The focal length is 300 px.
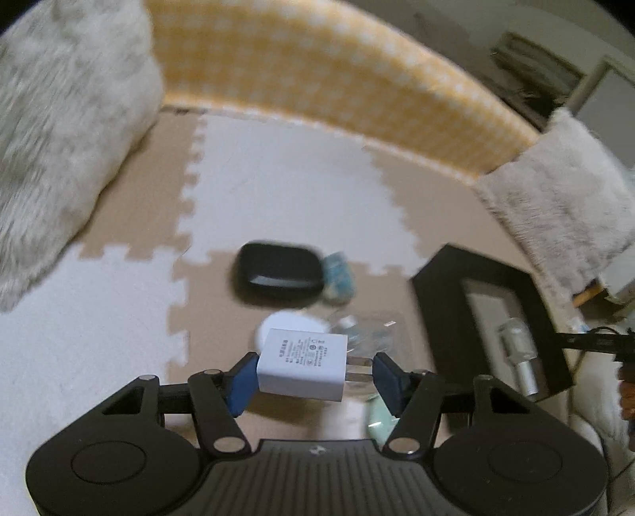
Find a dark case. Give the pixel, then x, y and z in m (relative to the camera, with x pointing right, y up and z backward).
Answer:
[279, 274], at (-0.028, 0.011, -0.227)

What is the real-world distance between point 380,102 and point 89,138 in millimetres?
426

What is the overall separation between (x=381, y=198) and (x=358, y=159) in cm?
9.8

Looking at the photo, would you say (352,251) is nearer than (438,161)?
Yes

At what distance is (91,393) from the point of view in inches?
5.76

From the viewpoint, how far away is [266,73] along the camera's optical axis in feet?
1.138

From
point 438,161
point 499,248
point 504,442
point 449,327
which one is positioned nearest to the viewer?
point 504,442

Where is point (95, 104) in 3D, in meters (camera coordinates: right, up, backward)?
(-0.180, 0.150, -0.153)

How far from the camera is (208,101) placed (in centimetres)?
37.6

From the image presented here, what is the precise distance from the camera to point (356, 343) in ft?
0.829

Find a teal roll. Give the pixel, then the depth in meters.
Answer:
(337, 278), 0.245 meters

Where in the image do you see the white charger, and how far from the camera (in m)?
(303, 367), 0.135 m

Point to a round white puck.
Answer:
(293, 322)

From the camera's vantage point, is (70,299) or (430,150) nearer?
(70,299)

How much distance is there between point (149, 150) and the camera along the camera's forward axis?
0.949 ft

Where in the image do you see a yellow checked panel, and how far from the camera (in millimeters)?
(337, 75), 359 millimeters

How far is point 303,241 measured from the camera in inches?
11.75

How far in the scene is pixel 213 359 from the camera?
0.199 metres

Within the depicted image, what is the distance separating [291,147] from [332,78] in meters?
0.130

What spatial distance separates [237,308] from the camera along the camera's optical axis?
0.754 ft

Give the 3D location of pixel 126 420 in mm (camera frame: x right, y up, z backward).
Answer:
(-50, -35, -61)

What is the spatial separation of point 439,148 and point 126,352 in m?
0.619
